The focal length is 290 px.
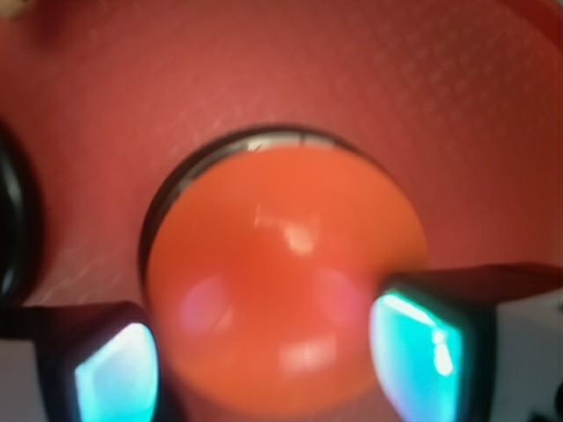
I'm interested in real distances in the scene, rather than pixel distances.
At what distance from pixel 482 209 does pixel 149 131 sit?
139 millimetres

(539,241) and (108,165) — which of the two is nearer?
(108,165)

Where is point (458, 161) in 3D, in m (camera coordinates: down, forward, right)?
(-0.021, 0.124, 0.075)

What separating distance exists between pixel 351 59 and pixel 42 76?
10.8 cm

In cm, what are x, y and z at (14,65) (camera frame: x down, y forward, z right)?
(-4.8, 8.2, -8.7)

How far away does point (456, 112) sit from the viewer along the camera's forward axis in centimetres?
12.2

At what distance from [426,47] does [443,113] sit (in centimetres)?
2.8

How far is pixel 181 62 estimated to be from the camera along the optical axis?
0.315 ft

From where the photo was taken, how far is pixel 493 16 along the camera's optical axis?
121mm

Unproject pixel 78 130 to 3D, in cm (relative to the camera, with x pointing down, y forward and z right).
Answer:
(-2.7, 9.0, -6.6)

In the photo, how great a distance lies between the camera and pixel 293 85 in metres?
0.106

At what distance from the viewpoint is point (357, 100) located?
112mm

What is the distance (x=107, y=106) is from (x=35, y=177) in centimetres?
3.3

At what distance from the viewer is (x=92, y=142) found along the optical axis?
9.1 cm

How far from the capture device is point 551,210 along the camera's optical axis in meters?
0.135

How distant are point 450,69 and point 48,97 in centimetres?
15.2

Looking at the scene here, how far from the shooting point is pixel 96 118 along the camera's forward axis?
0.091 m

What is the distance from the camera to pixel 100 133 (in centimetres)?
9.1

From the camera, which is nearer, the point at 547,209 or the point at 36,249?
the point at 36,249

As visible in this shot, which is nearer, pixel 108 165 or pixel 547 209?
pixel 108 165

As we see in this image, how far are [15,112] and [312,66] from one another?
10.3 cm
